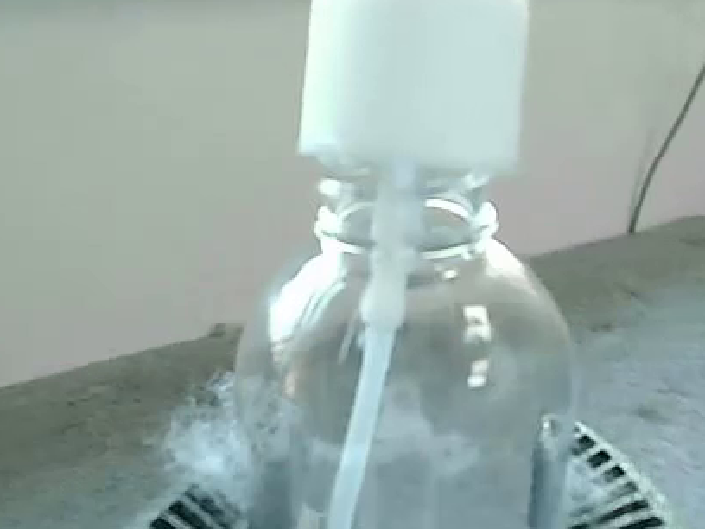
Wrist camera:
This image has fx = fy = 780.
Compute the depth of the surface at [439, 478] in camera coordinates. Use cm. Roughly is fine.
9 cm.
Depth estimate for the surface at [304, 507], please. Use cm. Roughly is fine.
9 cm.
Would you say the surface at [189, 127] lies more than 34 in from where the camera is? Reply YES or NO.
NO.
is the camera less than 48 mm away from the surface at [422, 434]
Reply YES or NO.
NO.
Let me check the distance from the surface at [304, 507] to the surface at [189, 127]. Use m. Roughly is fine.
0.40 m.
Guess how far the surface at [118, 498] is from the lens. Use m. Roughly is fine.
0.35 m.
